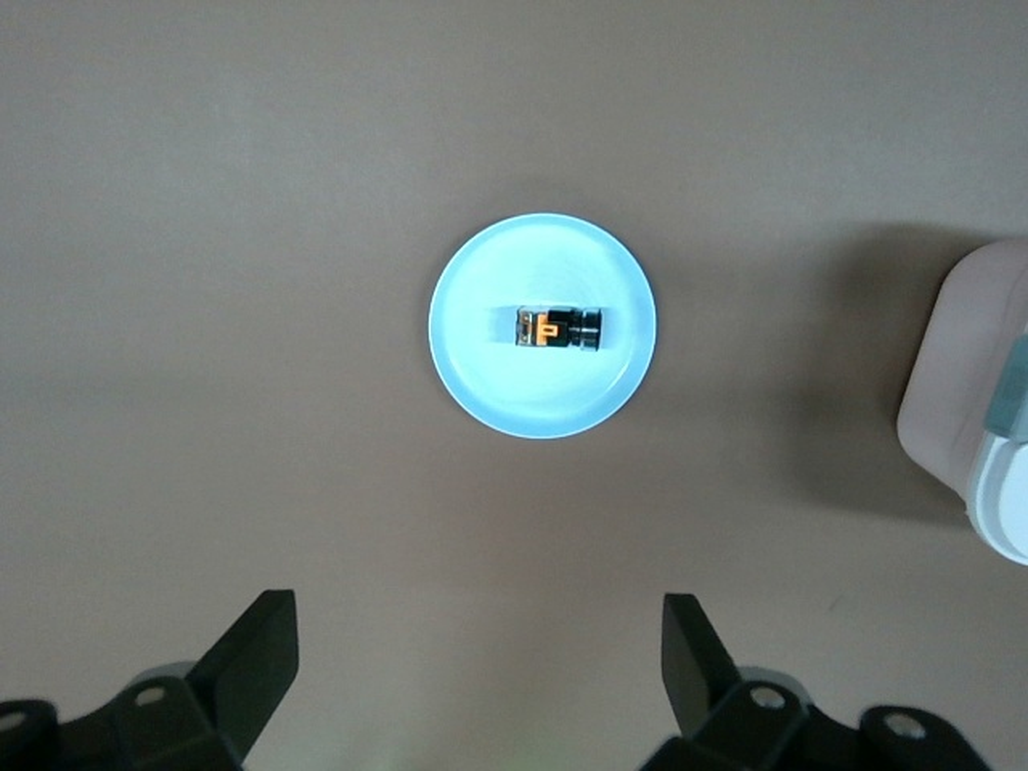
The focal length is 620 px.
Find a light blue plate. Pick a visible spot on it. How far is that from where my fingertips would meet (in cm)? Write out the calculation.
Where the fingertips would meet: pixel (480, 627), depth ≈ 16.4 cm
Light blue plate: pixel (543, 261), depth ≈ 50.8 cm
Forward = object depth − fingertip depth = 50.8 − 16.4 = 34.4 cm
Right of the fingertips ≈ 3.0 cm
Down from the fingertips ≈ -16.9 cm
Distance = √(forward² + right² + down²) = √(34.4² + 3.0² + (-16.9)²) = 38.4 cm
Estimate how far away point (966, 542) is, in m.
0.581
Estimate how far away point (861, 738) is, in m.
0.098
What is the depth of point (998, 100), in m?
0.481
